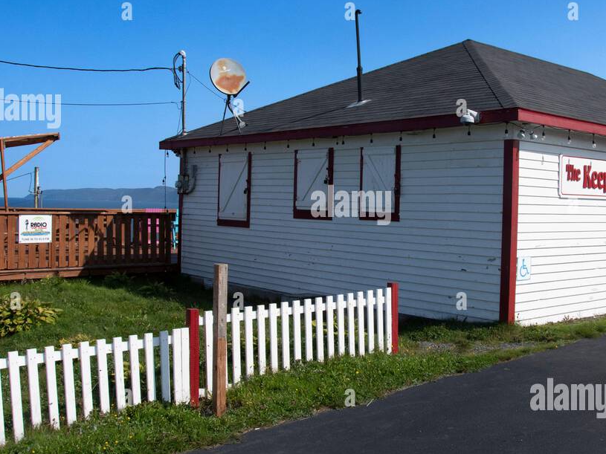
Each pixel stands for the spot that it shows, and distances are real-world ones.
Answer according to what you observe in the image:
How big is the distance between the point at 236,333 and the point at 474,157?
5259mm

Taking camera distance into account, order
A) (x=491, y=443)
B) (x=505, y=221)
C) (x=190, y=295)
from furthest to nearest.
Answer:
(x=190, y=295), (x=505, y=221), (x=491, y=443)

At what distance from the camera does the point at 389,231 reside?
1239cm

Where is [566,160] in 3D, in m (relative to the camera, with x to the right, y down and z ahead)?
(4.27, -1.09, 11.21)

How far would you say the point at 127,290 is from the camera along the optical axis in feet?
50.5

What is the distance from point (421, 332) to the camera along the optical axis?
10523mm

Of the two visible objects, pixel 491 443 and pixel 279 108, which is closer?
pixel 491 443

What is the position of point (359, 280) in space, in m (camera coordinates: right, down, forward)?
(1.05, 0.99, 13.00)

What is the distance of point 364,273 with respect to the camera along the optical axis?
42.3 feet

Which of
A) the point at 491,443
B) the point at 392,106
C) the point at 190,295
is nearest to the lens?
the point at 491,443

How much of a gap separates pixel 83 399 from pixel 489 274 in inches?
251

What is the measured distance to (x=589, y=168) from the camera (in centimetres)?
1166

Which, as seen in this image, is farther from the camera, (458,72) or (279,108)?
(279,108)

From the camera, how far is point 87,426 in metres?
6.50

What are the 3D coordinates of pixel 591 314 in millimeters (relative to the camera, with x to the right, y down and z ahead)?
(4983, 1514, 11864)

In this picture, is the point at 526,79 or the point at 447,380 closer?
the point at 447,380

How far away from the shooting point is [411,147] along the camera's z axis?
1203cm

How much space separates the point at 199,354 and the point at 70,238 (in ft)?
33.1

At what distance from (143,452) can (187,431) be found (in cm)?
54

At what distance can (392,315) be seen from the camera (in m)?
9.09

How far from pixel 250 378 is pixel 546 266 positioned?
221 inches

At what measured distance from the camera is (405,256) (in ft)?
39.6

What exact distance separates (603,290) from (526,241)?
267 centimetres
